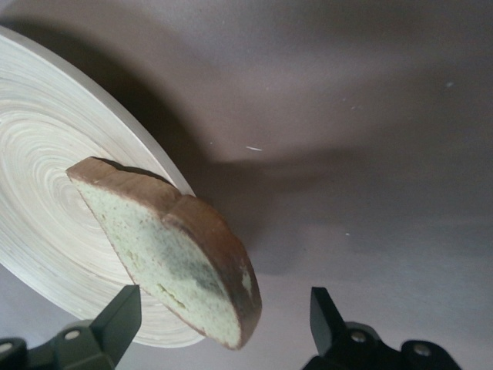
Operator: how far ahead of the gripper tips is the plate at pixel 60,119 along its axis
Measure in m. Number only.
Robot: 0.053
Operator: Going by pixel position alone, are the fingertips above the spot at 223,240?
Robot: no
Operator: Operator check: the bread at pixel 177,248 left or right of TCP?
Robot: left
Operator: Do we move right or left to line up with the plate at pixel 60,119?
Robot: left
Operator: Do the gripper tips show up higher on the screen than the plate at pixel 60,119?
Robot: no
